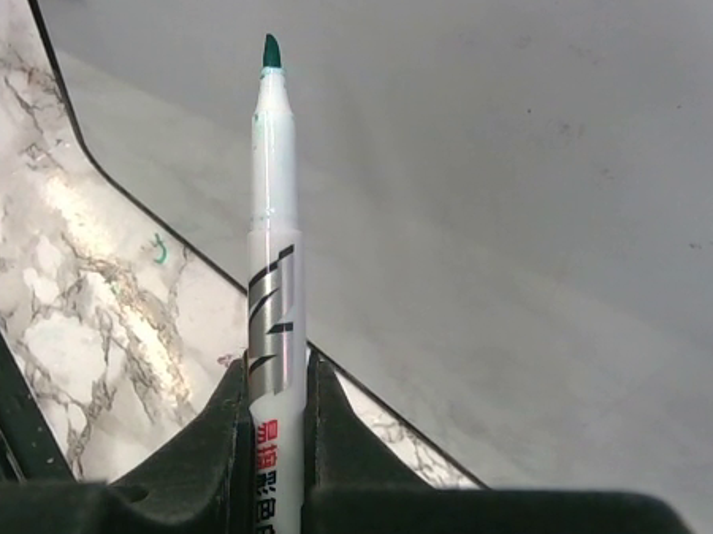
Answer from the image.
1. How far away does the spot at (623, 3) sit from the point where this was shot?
115 millimetres
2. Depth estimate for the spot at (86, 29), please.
255 millimetres
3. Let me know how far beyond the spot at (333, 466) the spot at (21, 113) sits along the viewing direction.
296 millimetres
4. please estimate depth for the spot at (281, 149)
110 millimetres
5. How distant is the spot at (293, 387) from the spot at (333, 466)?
21 millimetres
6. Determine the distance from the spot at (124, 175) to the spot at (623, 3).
291 millimetres
